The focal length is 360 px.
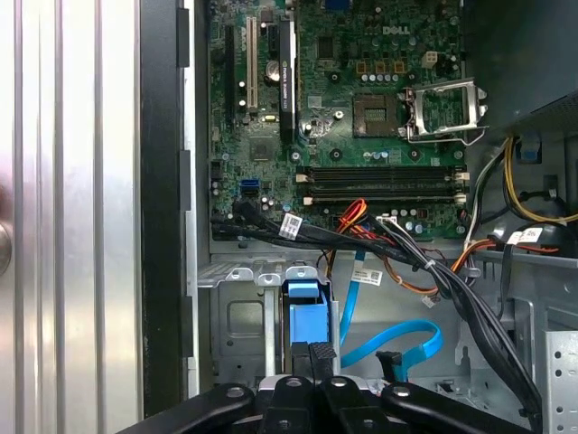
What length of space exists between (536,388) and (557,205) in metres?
0.206

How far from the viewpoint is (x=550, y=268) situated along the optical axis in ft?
0.779

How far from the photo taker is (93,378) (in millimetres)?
351

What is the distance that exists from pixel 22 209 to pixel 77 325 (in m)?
0.129

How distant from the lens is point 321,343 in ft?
0.522

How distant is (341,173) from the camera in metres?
0.335

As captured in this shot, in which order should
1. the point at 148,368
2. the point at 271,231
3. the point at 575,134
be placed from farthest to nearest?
the point at 575,134
the point at 271,231
the point at 148,368

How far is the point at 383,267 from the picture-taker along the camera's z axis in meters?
0.356

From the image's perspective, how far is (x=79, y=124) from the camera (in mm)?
357

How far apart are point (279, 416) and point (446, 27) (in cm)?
38.5

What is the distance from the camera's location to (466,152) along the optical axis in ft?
1.163

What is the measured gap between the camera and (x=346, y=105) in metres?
0.344

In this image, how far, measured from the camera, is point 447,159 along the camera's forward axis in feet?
1.129

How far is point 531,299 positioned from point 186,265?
0.242 m

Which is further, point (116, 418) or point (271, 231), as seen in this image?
point (116, 418)

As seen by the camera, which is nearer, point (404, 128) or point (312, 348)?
point (312, 348)

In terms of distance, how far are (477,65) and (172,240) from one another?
319 mm

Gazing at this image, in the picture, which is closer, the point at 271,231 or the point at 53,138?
the point at 271,231

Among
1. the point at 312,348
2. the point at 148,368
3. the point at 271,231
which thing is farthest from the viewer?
the point at 271,231

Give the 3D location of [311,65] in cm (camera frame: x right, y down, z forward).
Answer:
(2.4, -15.0, 34.6)

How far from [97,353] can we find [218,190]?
203mm

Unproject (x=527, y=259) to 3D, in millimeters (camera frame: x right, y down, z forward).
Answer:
(171, 28, 252)

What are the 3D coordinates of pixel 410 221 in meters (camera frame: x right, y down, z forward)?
(0.117, 0.001, 0.338)
